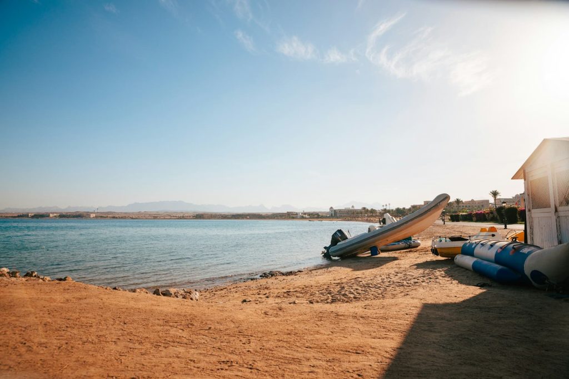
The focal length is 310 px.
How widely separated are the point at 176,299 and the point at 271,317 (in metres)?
2.78

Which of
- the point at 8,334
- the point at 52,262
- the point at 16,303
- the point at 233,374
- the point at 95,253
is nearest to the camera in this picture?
the point at 233,374

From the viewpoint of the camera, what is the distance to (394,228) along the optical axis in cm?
1579

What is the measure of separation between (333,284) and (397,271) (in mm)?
2546

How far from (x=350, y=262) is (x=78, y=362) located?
13418 millimetres

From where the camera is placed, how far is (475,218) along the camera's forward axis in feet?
159

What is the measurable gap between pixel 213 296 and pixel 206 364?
697 centimetres

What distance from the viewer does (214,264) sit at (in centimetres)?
1914

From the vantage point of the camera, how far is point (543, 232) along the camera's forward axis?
9055mm

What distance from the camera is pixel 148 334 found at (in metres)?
4.61

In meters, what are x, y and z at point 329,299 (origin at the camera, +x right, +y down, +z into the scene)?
(1.14, 2.77, 7.80)

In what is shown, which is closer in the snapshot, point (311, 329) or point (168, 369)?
point (168, 369)

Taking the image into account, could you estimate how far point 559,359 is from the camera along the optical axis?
146 inches

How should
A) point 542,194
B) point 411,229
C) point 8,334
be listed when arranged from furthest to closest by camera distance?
1. point 411,229
2. point 542,194
3. point 8,334

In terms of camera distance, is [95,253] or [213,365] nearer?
[213,365]

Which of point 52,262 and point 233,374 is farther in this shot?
point 52,262

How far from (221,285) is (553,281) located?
10.7 meters

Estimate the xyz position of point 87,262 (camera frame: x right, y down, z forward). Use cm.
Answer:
(-1252, 463, 1966)

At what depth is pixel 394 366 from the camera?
11.8 feet

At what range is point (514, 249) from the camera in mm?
7629

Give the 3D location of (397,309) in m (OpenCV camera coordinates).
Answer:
(2.15, 2.30, 5.92)

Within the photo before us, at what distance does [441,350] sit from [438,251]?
9.18m

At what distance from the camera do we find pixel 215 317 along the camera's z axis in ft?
18.4
